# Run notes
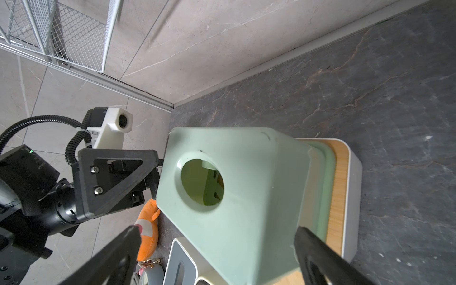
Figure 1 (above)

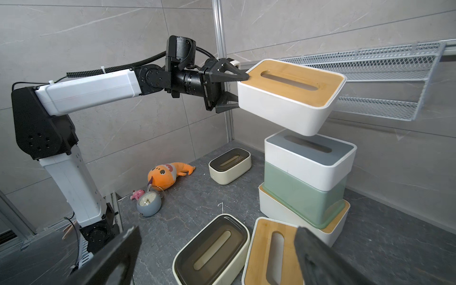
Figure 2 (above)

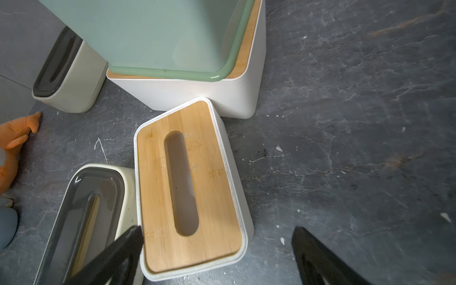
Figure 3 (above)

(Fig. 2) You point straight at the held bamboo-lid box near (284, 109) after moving 11.3 centimetres to the right and 1.1 centimetres up.
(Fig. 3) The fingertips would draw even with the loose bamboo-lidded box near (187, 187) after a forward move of 8.4 centimetres.
